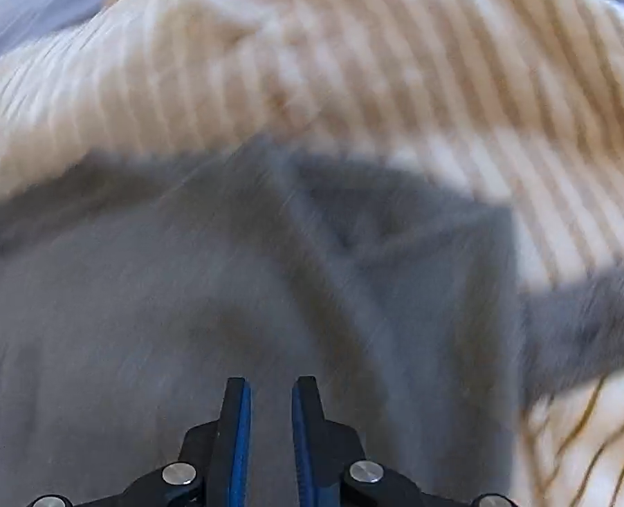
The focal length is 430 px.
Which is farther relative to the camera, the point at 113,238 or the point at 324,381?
the point at 113,238

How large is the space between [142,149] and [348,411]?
0.167 meters

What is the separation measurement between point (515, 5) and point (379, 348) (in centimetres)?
17.8

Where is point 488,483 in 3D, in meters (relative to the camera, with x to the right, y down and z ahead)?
(0.067, 0.083, 0.131)

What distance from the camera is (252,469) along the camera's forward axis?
0.488ft

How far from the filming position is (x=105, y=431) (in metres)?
0.166

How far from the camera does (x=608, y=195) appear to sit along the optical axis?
177 millimetres

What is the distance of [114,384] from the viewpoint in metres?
0.175

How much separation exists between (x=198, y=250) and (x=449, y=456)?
0.462 ft

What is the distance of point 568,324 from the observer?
15.6 centimetres

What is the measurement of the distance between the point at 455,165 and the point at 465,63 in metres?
0.052

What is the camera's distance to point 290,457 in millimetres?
148

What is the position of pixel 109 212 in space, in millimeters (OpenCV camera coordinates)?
(-111, -24, 216)

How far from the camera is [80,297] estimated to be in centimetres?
20.1

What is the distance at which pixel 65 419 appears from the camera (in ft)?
0.566

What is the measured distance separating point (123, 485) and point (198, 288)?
96mm

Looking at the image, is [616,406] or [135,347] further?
[135,347]

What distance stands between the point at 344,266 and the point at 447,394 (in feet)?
0.220

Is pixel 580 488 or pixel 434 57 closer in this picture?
pixel 580 488

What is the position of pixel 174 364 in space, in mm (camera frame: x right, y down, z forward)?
(-59, 48, 174)

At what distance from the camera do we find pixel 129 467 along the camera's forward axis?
156mm
